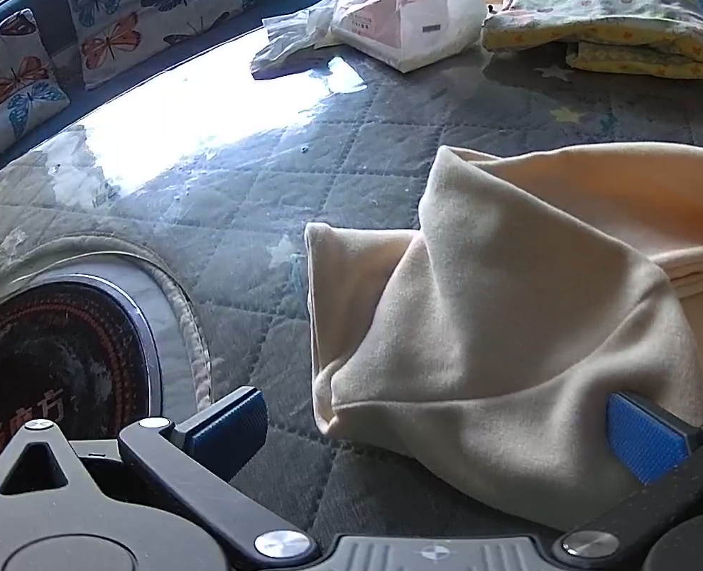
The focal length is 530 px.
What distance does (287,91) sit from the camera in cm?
39.5

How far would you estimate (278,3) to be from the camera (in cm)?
147.2

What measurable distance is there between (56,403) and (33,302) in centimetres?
9.4

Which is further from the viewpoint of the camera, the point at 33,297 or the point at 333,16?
the point at 333,16

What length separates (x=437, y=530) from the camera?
0.173m

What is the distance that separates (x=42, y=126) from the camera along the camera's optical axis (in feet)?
4.337

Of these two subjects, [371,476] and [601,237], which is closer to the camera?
[601,237]

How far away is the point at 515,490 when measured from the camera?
150 mm

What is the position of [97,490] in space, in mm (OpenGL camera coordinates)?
(-42, -33, -74)

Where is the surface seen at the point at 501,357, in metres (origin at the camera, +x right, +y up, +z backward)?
(0.048, -0.023, -0.164)

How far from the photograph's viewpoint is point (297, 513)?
18.9cm

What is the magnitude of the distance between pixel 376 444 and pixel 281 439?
0.148 feet

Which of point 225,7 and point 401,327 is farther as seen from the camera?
point 225,7

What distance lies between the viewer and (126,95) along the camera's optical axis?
0.480 meters

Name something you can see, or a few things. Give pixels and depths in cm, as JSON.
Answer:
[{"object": "cream garment", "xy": [506, 320], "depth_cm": 16.6}, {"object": "round hob", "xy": [30, 405], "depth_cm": 25.7}, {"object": "pink-white plastic bag", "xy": [407, 13], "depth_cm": 33.8}, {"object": "quilted grey table cover", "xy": [208, 191], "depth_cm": 33.3}, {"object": "folded yellow patterned garment", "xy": [613, 20], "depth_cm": 30.0}]

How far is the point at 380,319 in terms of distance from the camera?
7.73 inches

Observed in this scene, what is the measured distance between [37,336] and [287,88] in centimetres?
26.2

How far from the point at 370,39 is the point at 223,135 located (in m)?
0.135
